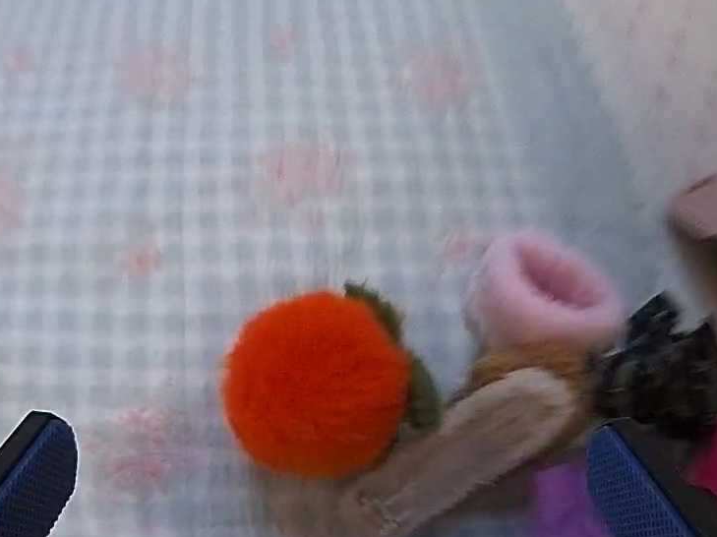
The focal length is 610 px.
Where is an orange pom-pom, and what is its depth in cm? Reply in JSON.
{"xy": [309, 380], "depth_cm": 21.3}
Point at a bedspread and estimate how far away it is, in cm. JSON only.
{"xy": [37, 118], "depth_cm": 31.5}
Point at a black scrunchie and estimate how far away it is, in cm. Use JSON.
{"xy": [669, 369], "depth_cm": 24.2}
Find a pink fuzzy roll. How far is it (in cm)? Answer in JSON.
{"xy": [541, 291], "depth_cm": 26.3}
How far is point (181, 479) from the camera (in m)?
0.242
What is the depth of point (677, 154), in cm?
34.6
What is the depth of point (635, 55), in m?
0.382
